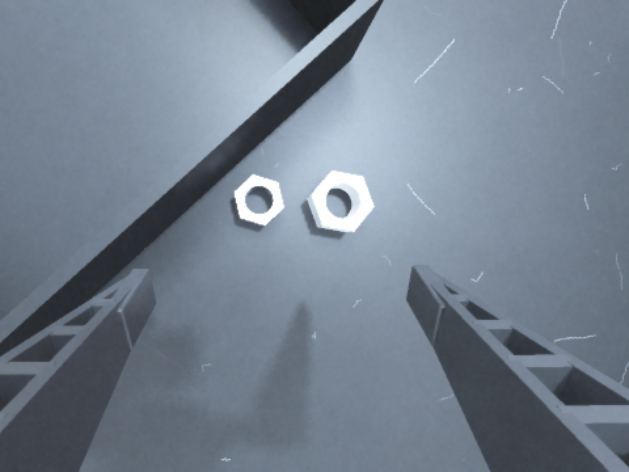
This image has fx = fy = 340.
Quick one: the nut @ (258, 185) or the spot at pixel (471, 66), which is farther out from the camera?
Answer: The spot at pixel (471, 66)
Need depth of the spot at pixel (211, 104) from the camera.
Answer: 20.0 cm
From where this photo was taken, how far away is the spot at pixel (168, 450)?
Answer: 19.5 cm
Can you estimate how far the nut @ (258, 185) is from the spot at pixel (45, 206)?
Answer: 12.3 cm
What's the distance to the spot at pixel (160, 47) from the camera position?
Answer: 19.5 cm
